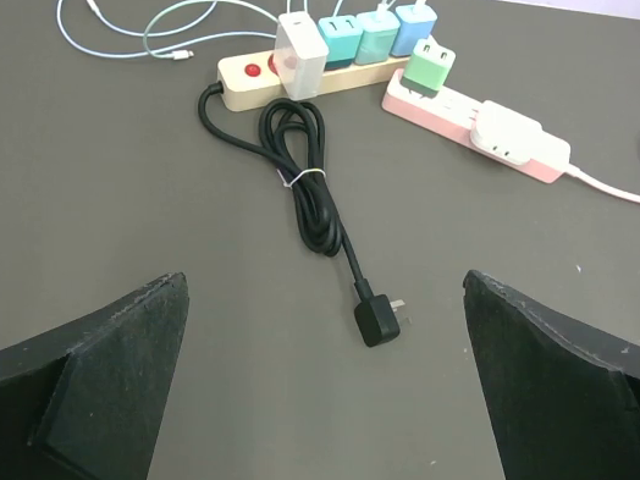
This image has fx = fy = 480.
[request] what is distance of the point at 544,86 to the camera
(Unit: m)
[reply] 0.572
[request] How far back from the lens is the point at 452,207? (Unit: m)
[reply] 0.463
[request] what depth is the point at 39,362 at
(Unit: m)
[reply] 0.081
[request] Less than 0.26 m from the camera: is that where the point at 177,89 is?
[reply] nope
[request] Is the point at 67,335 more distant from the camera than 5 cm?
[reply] yep
